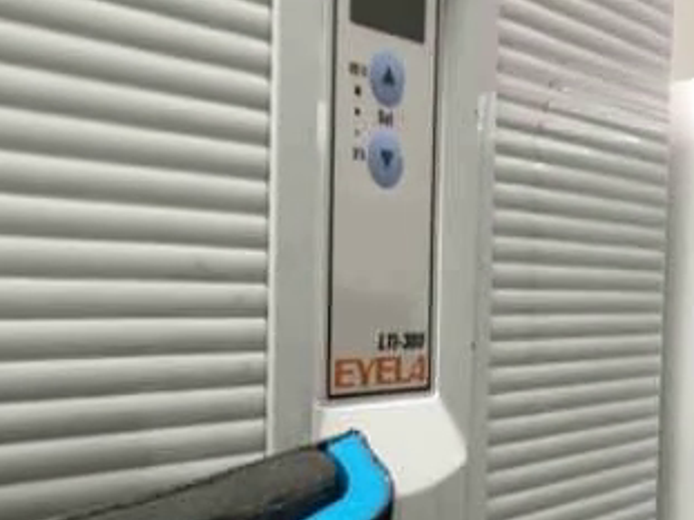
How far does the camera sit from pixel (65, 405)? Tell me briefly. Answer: About 169 millimetres from the camera.
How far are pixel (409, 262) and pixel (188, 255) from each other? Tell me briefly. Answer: Just about 72 millimetres.
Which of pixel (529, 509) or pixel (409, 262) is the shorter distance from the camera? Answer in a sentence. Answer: The closer one is pixel (409, 262).
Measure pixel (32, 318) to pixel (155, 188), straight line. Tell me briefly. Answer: Around 34 millimetres, point to point.
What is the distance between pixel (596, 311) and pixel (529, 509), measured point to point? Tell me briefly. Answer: Best guess: 66 millimetres.
